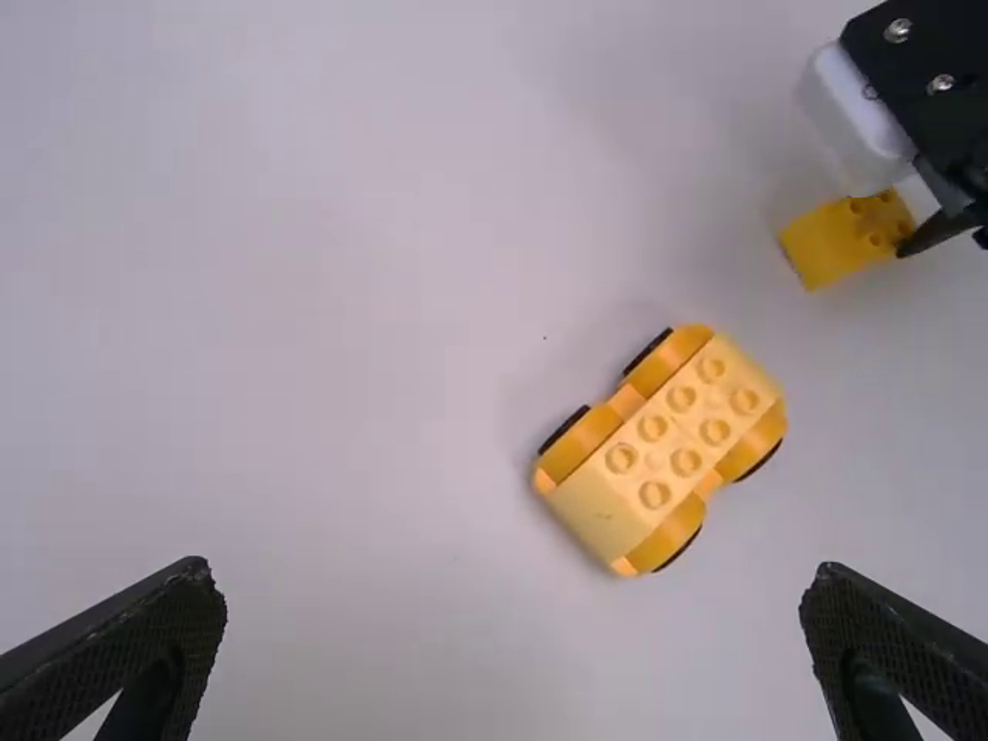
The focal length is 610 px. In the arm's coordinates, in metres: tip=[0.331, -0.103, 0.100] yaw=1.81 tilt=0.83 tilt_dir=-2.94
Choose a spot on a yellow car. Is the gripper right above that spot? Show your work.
Yellow car: at (629, 471)
Spot straight below the gripper: (493, 602)
Gap right in the image ≈ 0.044 m
Gap up in the image ≈ 0.040 m
Image right, in the arm's axes = (cos(yaw), sin(yaw)) = (cos(1.81), sin(1.81)) = (-0.237, 0.972)
Image up, in the arm's axes = (-sin(yaw), cos(yaw)) = (-0.972, -0.237)
Move = gap right · image right + gap up · image up = 0.044 · (-0.237, 0.972) + 0.040 · (-0.972, -0.237) = (-0.049, 0.033) m
New position = tip + move = (0.331, -0.103) + (-0.049, 0.033) = (0.282, -0.070) m
Length of the move = √((-0.049)² + 0.033²) = 0.059 m
Lined up (within 0.02 m)? 0.059 ≥ 0.02, so no
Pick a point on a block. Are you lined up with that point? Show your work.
Block: at (849, 235)
Spot straight below the gripper: (493, 602)
Gap right in the image ≈ 0.151 m
Gap up in the image ≈ 0.146 m
Image right, in the arm's axes = (cos(yaw), sin(yaw)) = (cos(1.81), sin(1.81)) = (-0.237, 0.972)
Image up, in the arm's axes = (-sin(yaw), cos(yaw)) = (-0.972, -0.237)
Move = gap right · image right + gap up · image up = 0.151 · (-0.237, 0.972) + 0.146 · (-0.972, -0.237) = (-0.178, 0.112) m
New position = tip + move = (0.331, -0.103) + (-0.178, 0.112) = (0.153, 0.009) m
Length of the move = √((-0.178)² + 0.112²) = 0.210 m
Lined up (within 0.02 m)? 0.210 ≥ 0.02, so no
